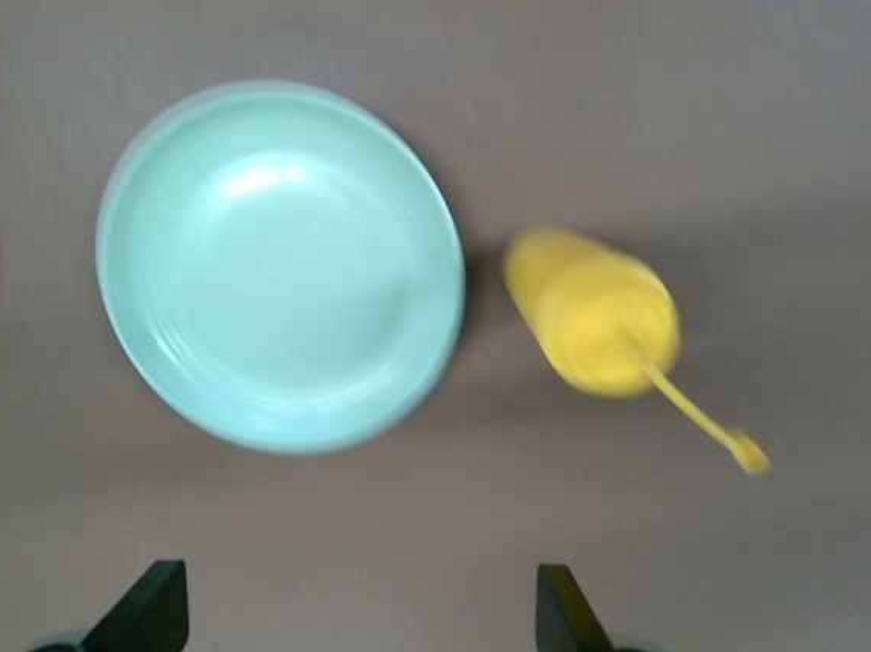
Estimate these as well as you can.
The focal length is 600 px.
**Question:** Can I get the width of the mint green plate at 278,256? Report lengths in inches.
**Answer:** 8 in, roughly.

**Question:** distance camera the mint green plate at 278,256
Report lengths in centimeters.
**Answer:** Roughly 34 cm.

